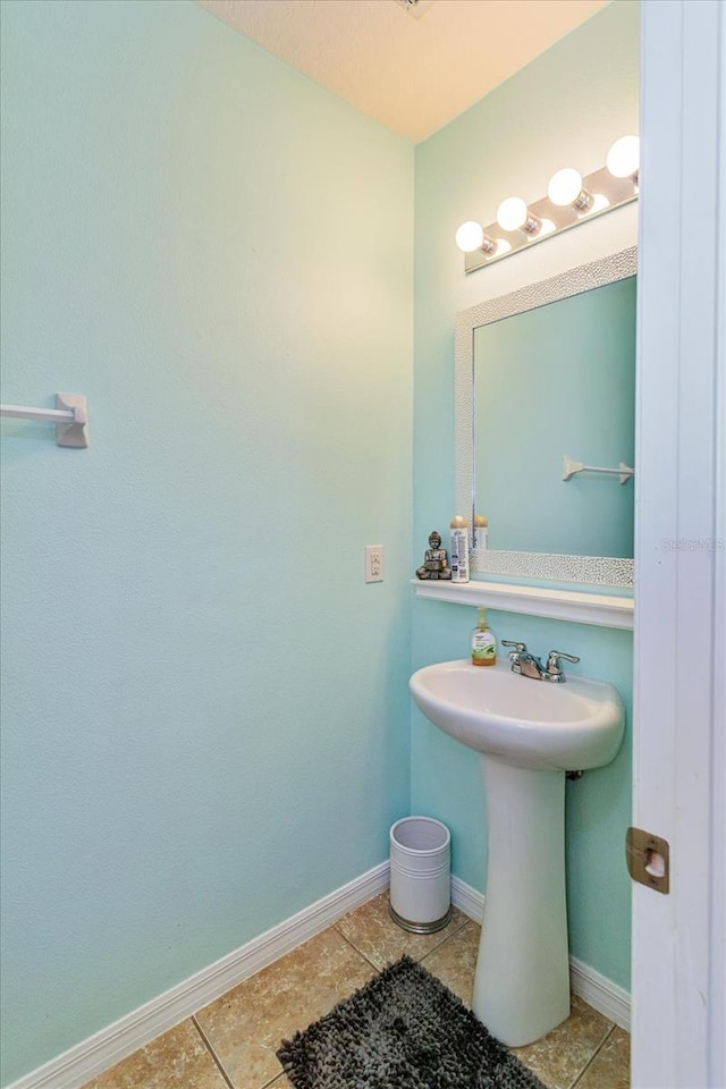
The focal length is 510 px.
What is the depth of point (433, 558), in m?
1.664
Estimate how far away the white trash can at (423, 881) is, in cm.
158.5
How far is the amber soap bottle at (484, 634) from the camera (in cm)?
151.5
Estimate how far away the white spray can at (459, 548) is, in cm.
159.6
